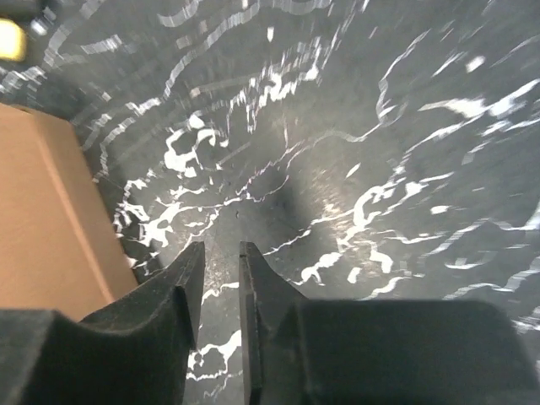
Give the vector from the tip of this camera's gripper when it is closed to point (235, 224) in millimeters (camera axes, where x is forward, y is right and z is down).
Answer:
(102, -3, -4)

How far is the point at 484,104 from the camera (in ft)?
0.771

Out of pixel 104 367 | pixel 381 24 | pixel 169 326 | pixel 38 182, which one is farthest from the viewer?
pixel 381 24

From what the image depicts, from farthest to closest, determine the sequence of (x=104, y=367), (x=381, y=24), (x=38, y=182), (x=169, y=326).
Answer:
(x=381, y=24) → (x=38, y=182) → (x=169, y=326) → (x=104, y=367)

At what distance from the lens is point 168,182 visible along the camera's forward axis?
0.249m

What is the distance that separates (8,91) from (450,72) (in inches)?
11.78

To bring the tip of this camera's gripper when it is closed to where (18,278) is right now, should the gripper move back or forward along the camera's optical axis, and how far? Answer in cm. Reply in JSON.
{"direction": "forward", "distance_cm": 2.1}

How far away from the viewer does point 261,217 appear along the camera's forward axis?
24.8 centimetres

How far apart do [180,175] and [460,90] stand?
186mm

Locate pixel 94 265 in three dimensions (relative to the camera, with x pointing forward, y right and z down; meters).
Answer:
(0.212, -0.106, 0.038)

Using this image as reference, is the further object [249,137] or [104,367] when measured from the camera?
[249,137]

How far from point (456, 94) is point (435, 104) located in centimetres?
1.3

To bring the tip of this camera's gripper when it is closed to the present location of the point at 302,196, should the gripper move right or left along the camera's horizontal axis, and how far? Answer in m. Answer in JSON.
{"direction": "right", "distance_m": 0.042}

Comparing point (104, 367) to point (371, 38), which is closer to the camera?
point (104, 367)

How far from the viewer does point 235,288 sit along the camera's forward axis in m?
0.254

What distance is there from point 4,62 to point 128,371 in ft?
0.939

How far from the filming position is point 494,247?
0.797 feet

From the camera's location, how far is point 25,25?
0.797ft

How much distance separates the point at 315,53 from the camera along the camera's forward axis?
0.236 metres

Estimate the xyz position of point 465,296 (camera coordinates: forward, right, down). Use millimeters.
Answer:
(245, 125, 61)

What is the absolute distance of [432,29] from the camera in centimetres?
23.2

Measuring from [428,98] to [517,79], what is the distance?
0.170 feet

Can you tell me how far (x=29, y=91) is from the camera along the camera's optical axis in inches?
9.74

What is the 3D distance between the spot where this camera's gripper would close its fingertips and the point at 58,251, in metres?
0.107

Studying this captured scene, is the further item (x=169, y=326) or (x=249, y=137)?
(x=249, y=137)

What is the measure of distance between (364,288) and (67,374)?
0.752 feet

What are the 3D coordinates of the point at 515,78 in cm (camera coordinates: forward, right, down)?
(23.3, 14.8, -7.5)
